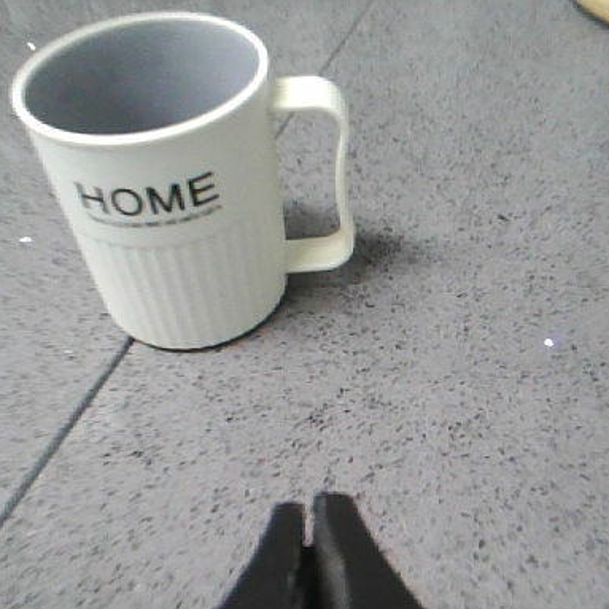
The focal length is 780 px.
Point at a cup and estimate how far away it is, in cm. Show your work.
Location: (147, 110)
Edge pixels: (137, 14), (273, 307)
Size in pixels = sqrt((273 - 137)^2 + (307 - 14)^2) = 323 px
Physical size ≈ 11.4 cm
Depth = focal length * physical size / size in pixels = 780 * 11.4 / 323 = 27.5 cm
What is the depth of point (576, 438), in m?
0.26
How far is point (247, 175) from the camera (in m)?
0.25
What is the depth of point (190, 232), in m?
0.26
